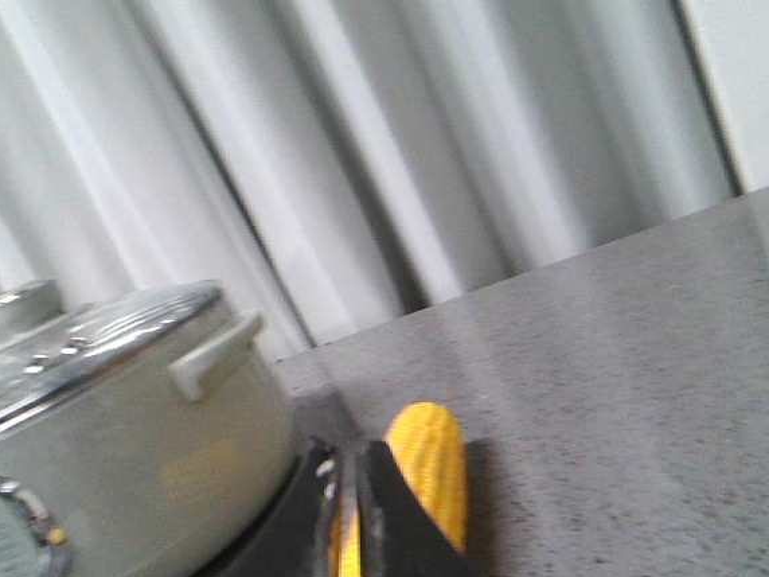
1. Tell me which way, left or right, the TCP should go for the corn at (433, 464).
Right.
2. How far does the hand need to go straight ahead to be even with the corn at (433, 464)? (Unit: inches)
The corn at (433, 464) is 6.7 in ahead.
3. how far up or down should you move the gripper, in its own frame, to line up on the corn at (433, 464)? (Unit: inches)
The gripper should go 4.3 in down.
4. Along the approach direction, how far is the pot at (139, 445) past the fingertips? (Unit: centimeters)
That'd be 20.9 cm.
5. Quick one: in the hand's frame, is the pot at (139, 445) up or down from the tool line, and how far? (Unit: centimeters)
It's 12.3 cm down.
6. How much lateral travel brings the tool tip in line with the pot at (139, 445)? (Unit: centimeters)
10.8 cm to the left, more or less.
